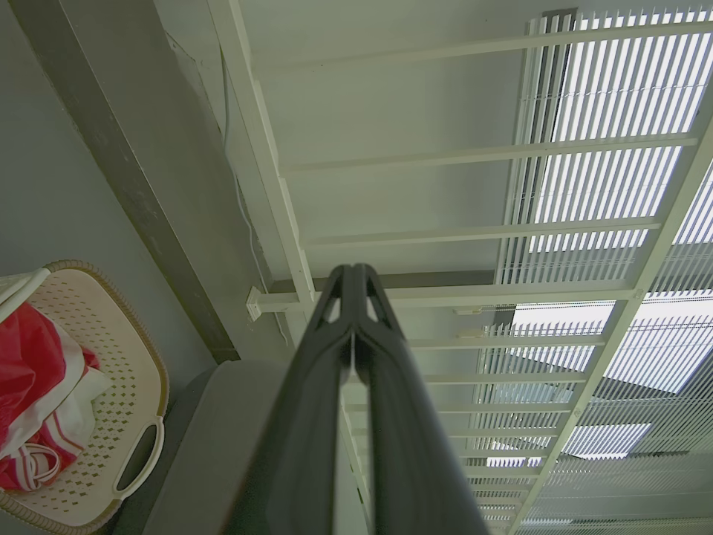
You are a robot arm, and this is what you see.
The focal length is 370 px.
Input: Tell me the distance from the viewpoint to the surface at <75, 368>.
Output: 17.6 in
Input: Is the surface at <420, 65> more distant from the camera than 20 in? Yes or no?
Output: Yes
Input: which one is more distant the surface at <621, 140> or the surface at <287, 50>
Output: The surface at <287, 50>
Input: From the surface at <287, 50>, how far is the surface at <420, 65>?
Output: 12.1 in
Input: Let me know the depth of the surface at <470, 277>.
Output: 48.7 in
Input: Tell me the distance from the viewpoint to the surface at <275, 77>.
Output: 33.6 in
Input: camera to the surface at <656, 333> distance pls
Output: 49.7 in
